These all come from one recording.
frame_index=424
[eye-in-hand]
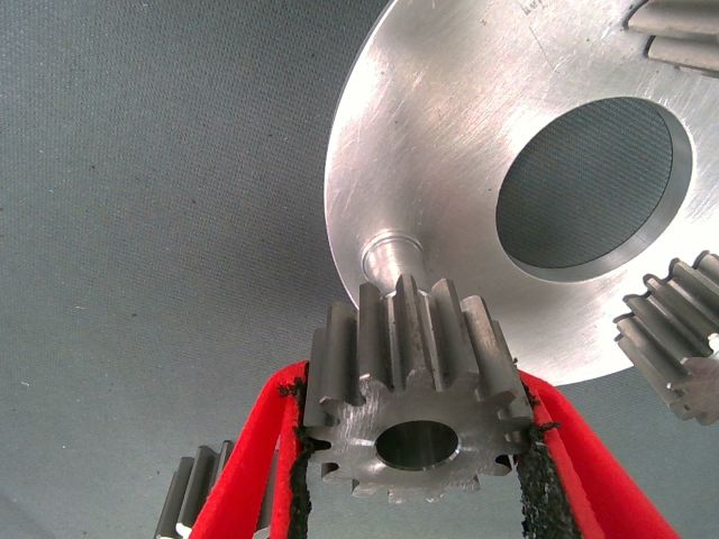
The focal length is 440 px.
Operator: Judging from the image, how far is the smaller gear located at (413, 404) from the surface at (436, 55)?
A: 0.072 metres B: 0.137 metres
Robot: A: 0.072 metres
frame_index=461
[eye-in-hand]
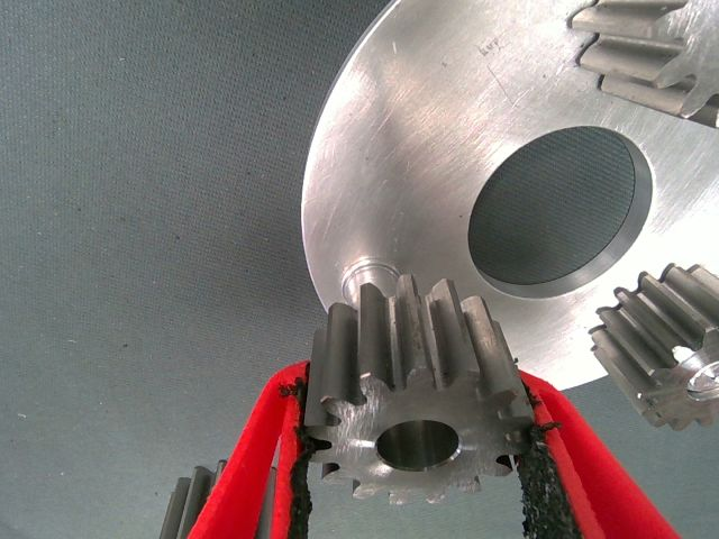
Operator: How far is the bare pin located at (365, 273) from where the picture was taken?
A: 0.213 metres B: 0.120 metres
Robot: B: 0.120 metres
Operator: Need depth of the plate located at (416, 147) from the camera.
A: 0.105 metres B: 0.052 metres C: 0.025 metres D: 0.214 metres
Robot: A: 0.105 metres
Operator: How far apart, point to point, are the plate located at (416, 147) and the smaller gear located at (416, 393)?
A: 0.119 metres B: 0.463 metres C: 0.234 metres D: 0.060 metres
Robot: D: 0.060 metres
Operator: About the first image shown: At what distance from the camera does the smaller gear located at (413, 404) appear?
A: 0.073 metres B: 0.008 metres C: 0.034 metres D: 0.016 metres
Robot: A: 0.073 metres
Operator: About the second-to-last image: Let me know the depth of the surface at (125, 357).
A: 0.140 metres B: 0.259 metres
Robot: A: 0.140 metres
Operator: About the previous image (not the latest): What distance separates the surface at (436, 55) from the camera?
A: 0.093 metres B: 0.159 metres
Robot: A: 0.093 metres
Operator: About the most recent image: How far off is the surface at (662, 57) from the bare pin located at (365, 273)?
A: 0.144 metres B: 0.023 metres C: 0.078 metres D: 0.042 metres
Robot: C: 0.078 metres
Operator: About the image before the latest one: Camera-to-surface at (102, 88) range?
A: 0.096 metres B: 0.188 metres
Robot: A: 0.096 metres
